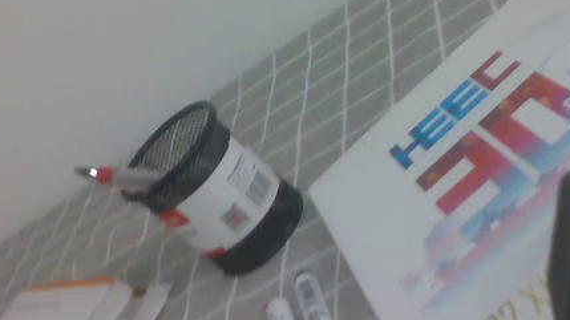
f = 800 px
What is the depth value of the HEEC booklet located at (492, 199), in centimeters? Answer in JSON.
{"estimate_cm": 41}
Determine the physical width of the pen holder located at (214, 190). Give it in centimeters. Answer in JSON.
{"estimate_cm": 7}
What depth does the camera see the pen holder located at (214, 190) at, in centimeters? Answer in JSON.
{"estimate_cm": 54}
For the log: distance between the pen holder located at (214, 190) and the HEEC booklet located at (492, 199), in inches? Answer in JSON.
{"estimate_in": 8}
